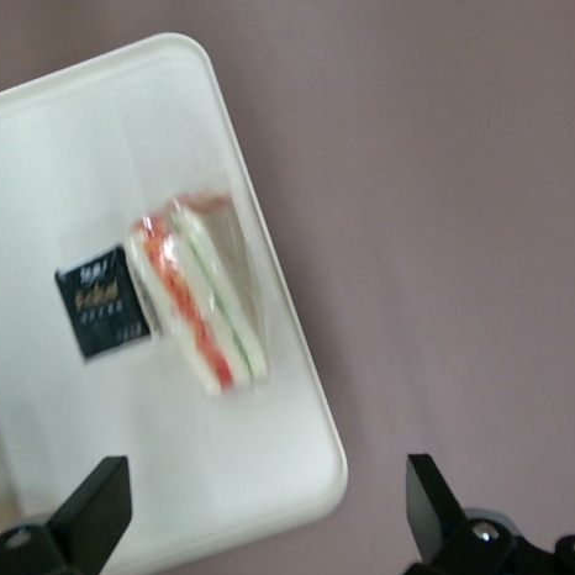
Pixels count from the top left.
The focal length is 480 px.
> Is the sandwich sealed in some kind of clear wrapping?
Yes, it looks that way.
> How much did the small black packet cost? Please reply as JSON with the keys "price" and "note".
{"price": null, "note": "The photo doesn't show what the packet cost, so I can't tell."}
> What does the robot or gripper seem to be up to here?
It seems to be picking up or arranging items on a tray, though the gripper isn't holding anything in view.
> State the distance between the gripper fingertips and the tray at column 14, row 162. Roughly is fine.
350 mm
